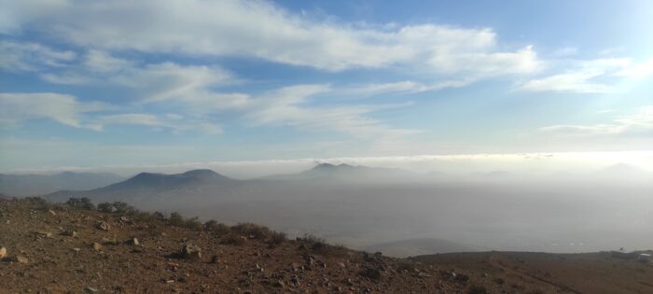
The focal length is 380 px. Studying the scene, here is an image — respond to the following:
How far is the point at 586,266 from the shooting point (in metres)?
29.7

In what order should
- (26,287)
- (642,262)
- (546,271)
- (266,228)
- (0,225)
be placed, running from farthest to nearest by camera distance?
(642,262), (546,271), (266,228), (0,225), (26,287)

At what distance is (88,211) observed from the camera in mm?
18000

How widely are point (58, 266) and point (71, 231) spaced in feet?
11.4

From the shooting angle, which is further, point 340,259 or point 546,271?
point 546,271

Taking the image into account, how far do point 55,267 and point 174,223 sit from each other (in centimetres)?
953

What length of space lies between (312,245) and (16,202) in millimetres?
13353

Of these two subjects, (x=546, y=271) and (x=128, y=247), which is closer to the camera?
(x=128, y=247)

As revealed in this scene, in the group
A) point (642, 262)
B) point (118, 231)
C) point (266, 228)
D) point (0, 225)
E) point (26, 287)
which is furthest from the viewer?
point (642, 262)

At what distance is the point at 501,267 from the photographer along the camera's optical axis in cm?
2655

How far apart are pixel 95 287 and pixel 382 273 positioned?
30.5 ft

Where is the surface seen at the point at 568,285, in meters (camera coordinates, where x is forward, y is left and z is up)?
(23.02, -14.83, -8.46)

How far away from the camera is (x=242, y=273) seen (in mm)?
11578

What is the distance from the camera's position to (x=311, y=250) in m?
16.5

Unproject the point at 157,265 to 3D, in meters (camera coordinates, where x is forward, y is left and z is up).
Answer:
(10.79, 4.86, -3.40)

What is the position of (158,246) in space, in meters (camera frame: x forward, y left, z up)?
(12.88, 5.78, -3.42)

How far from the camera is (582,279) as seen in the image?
2502cm

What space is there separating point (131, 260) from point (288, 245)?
7395 millimetres

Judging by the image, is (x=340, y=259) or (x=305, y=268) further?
(x=340, y=259)

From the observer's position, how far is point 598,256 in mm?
38250

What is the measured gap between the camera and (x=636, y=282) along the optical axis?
25.4 m

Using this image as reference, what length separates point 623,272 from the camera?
92.6 ft

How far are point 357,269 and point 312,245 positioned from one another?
3985 mm
